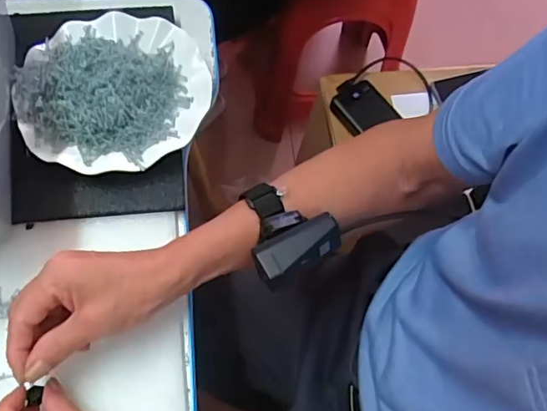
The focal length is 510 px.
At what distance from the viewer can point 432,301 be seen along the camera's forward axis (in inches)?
15.36

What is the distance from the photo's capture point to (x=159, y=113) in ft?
1.59

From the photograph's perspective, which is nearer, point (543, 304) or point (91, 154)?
point (543, 304)

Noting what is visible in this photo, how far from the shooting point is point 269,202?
16.24 inches

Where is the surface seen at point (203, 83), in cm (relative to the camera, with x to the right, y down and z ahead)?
(-6.9, -12.0, 49.4)

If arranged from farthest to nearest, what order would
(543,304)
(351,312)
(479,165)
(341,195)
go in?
(351,312), (341,195), (479,165), (543,304)

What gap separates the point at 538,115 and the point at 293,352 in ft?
1.24

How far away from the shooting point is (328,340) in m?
0.55

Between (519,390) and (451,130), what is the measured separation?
180 mm

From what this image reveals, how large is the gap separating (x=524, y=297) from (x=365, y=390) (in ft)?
0.62

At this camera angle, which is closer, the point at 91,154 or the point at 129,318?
the point at 129,318

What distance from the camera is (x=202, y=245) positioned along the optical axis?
0.40 meters

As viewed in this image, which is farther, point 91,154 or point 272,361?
point 272,361

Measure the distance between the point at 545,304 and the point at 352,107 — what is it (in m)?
0.54

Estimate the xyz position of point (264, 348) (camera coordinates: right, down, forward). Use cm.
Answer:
(-1.1, 16.4, 58.5)

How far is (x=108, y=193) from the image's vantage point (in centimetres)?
46.1

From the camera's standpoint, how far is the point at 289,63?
3.467 feet

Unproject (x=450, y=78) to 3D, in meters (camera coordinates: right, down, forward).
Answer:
(0.280, -0.201, 0.815)

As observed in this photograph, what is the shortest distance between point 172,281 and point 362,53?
1258 millimetres

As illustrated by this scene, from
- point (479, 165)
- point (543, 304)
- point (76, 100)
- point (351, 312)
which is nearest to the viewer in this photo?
point (543, 304)

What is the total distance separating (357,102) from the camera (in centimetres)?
76.4

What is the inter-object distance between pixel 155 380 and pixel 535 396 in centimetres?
27.4

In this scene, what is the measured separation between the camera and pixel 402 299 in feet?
1.39
